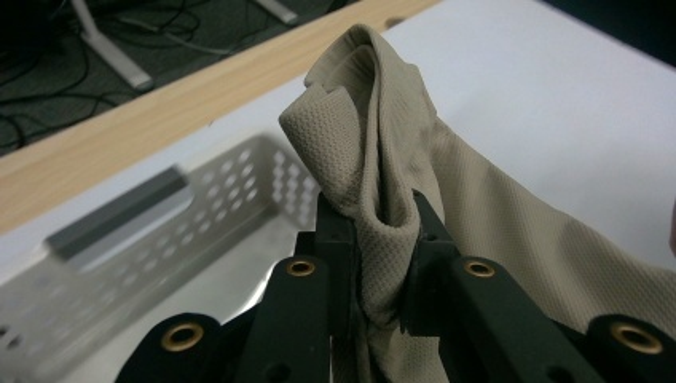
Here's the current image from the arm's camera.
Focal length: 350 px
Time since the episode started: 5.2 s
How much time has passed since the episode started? 5.2 seconds have passed since the episode started.
So how far away from us is the cloth @ (383, 240) in this picture? About 7.7 cm
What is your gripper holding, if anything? A beige textured fabric
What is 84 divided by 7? 84 divided by 7 is 12.
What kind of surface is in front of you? It is a white tabletop with a light wood-coloured edge.
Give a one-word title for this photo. Laundry
